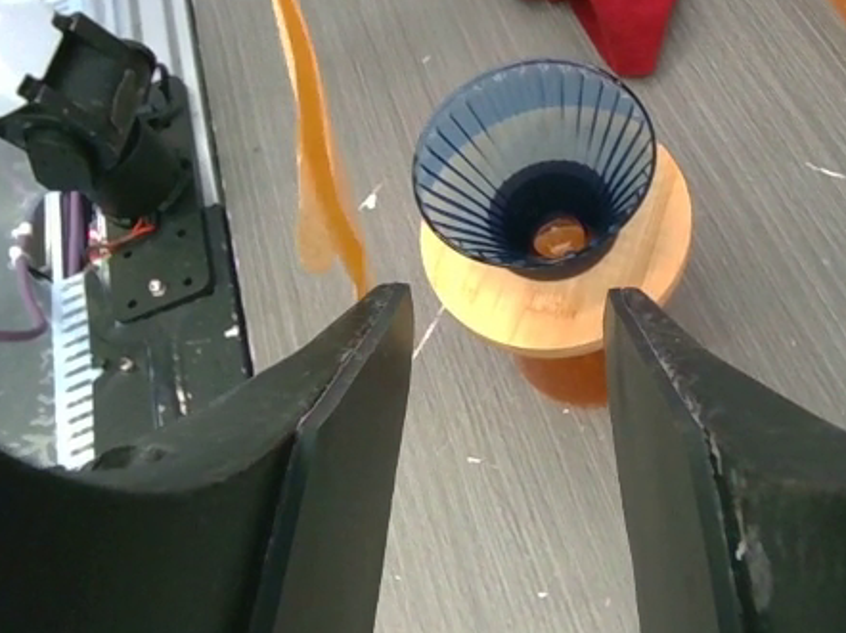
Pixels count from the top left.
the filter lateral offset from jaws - 10 mm to the right
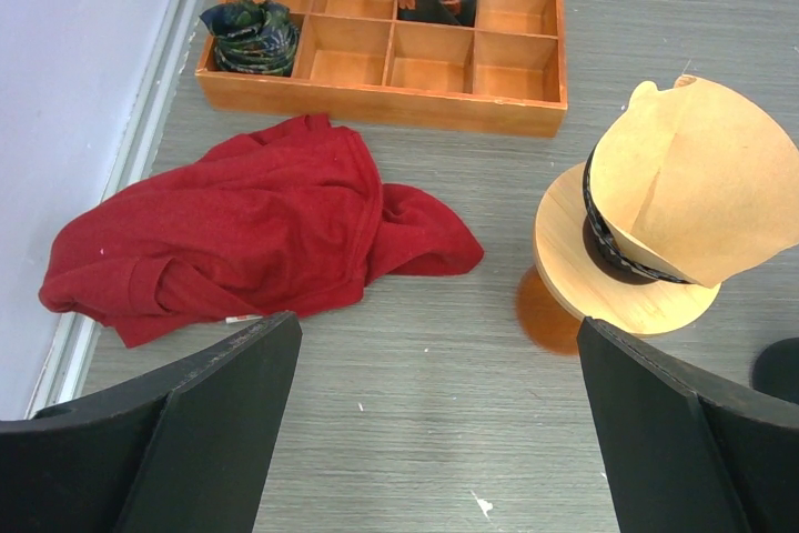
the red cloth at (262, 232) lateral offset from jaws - 141 mm to the left
